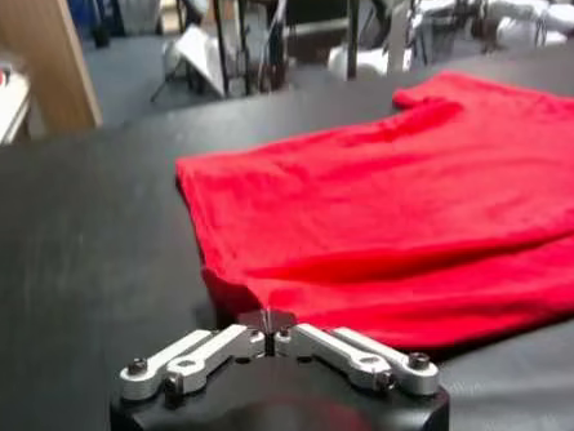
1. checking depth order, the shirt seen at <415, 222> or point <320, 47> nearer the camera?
shirt seen at <415, 222>
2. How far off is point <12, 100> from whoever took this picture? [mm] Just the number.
787
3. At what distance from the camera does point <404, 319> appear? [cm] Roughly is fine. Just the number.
27
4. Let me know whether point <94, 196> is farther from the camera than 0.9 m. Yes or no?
No.
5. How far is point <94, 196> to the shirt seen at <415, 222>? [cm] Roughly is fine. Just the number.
31
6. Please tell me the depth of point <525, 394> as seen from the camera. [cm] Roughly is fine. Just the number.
23
